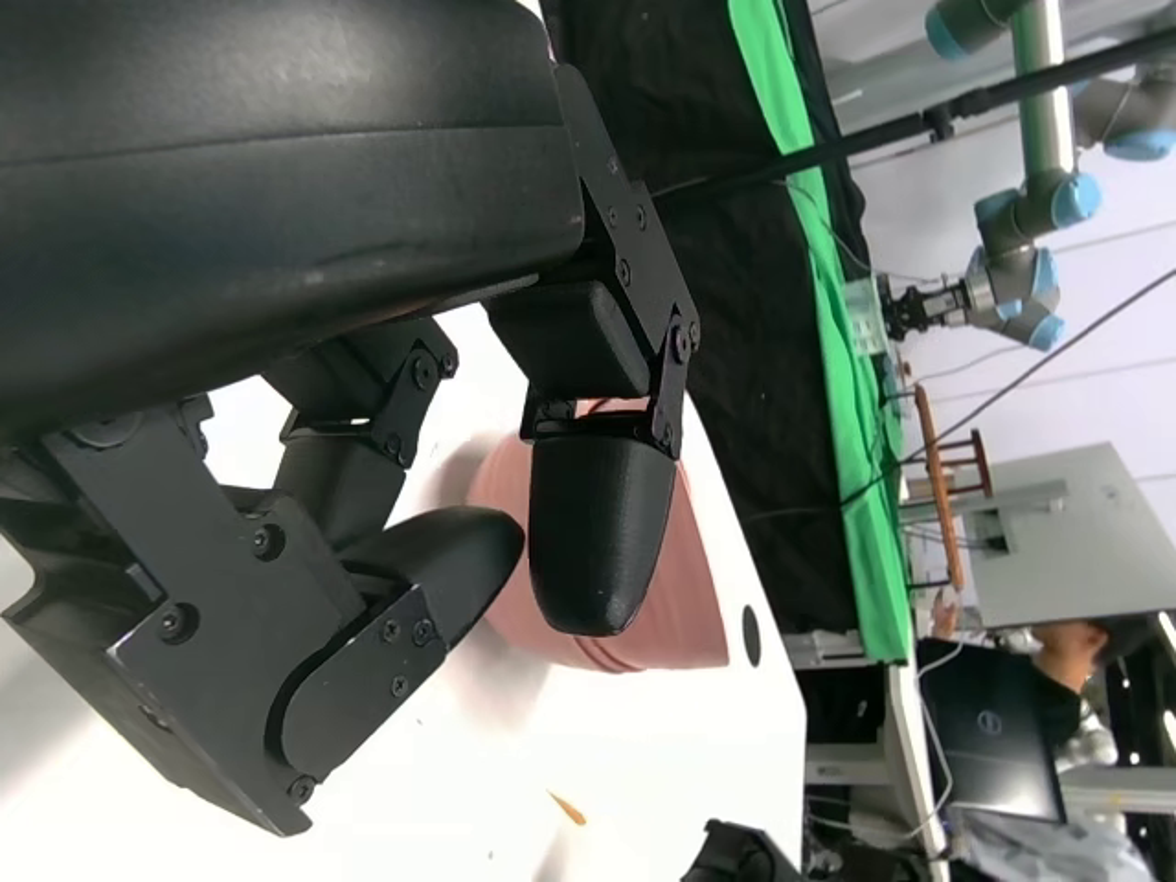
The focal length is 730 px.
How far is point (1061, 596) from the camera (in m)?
1.372
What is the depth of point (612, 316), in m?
0.127
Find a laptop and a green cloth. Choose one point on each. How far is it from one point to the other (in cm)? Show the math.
Laptop: at (982, 697), depth ≈ 153.0 cm
Green cloth: at (864, 432), depth ≈ 106.0 cm
Offset in the image plane ≈ 70.0 cm
Depth offset = 153.0 - 106.0 = 47.0 cm
Distance = √(offset in the image plane² + depth offset²) = √(70.0² + 47.0²) = 84.3 cm
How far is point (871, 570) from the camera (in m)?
1.096
